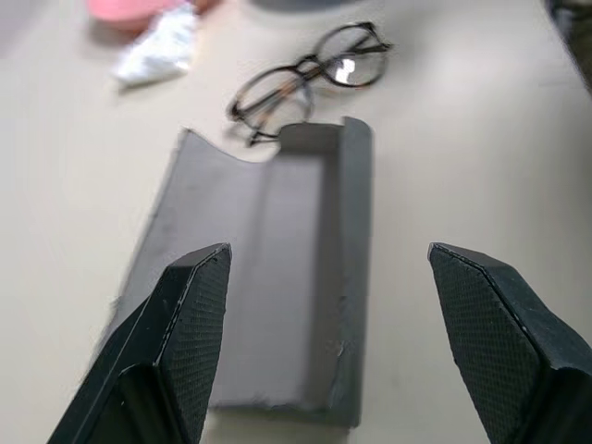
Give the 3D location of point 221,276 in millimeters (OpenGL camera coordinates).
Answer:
(-20, -14, -97)

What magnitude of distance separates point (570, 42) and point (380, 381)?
245 mm

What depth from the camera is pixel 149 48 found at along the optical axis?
33.2cm

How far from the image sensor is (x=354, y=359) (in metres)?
0.136

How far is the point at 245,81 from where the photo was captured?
0.296 meters

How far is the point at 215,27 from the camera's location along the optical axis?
0.361 meters

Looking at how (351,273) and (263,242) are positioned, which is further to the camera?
(263,242)

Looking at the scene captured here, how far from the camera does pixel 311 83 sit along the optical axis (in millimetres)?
272

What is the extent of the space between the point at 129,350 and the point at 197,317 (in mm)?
16

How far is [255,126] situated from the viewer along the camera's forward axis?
0.867 ft

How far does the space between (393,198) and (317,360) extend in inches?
3.73

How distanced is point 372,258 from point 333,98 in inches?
5.10

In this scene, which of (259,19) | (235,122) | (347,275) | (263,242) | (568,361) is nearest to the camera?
(568,361)

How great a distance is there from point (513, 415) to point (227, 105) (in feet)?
0.892

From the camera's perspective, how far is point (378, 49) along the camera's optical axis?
0.898ft

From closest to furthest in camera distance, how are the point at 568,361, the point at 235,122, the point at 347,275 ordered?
the point at 568,361, the point at 347,275, the point at 235,122

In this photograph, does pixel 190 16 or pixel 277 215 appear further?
pixel 190 16

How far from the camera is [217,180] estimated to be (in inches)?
9.57

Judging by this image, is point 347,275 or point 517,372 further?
point 347,275

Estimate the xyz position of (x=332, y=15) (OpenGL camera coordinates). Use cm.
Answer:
(3.2, 18.2, -31.3)

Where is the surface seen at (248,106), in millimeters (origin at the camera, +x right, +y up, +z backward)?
(-36, 90, -278)

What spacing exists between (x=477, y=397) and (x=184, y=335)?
2.43 inches

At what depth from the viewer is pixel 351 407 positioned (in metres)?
0.124
